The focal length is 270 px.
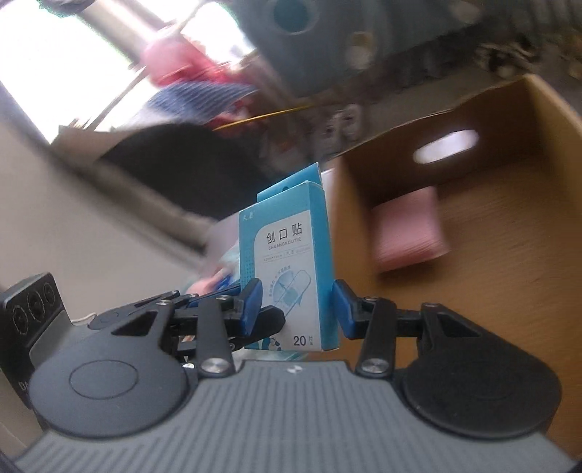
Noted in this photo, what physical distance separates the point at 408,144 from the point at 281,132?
1.38 m

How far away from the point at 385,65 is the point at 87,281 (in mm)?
1423

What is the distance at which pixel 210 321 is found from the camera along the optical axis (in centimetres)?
7.6

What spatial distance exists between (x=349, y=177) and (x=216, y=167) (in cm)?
67.5

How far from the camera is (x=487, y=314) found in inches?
8.05

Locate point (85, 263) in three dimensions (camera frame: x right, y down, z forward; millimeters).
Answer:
(-470, 77, 458)

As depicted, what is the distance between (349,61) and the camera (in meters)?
1.05

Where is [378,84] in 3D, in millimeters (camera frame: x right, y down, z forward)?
(413, -737, 1194)

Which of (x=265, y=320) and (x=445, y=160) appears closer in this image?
(x=265, y=320)

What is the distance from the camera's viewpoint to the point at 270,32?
3.201 feet

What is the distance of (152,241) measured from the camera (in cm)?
60.9

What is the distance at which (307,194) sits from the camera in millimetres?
143

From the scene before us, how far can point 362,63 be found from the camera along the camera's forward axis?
3.437ft

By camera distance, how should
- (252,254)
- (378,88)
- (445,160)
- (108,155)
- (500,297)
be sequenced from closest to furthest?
1. (252,254)
2. (500,297)
3. (445,160)
4. (108,155)
5. (378,88)

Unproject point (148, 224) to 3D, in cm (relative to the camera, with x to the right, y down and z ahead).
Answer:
(-37.5, -1.1, 60.7)

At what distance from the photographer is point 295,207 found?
0.480 ft

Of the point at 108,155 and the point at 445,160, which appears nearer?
the point at 445,160

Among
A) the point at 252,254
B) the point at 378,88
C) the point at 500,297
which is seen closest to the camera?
the point at 252,254

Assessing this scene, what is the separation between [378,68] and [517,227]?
1.20 m

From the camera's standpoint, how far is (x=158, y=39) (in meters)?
1.15

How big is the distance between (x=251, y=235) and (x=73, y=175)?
1.994 ft

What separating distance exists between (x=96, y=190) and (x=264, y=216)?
0.59 meters

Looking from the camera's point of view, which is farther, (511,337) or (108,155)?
(108,155)
